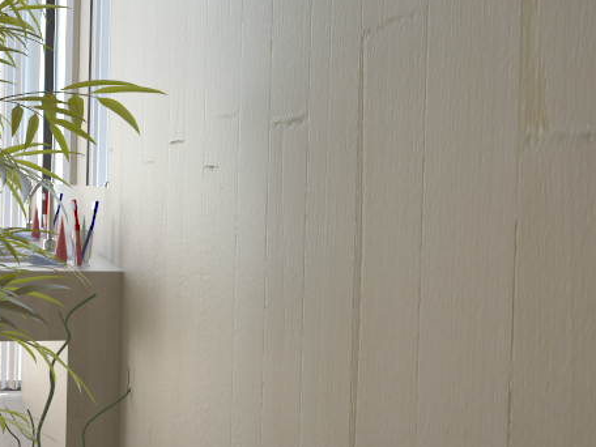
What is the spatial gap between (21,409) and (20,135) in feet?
4.04

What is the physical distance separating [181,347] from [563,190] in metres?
1.45

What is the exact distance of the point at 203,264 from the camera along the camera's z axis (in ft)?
6.44

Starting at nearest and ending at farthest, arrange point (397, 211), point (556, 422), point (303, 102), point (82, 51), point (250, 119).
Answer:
point (556, 422)
point (397, 211)
point (303, 102)
point (250, 119)
point (82, 51)

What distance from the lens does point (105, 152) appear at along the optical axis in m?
3.43

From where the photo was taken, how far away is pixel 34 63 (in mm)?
5300

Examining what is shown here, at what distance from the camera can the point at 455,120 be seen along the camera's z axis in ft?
3.13

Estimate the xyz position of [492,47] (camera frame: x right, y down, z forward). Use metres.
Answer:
(0.15, -0.14, 0.89)

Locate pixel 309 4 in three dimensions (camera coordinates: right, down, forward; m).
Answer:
(0.01, -0.26, 1.37)

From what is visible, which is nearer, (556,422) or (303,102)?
(556,422)

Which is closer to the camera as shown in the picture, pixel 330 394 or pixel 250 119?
pixel 330 394

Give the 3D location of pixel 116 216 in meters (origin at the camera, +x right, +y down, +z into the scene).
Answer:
(-0.48, -0.02, 3.10)

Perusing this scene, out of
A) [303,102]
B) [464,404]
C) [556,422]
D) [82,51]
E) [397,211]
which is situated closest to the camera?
[556,422]

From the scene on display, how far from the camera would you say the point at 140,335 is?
2.65m

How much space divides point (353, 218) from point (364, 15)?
0.69 feet

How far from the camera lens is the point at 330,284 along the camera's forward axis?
4.19ft

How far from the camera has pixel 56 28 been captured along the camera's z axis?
17.7ft

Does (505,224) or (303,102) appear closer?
(505,224)

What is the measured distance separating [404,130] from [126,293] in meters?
1.93

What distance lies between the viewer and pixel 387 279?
1.10 m

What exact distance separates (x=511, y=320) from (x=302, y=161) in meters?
0.58

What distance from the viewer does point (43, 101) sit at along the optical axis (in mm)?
1714

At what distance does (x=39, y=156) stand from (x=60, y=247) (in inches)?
491
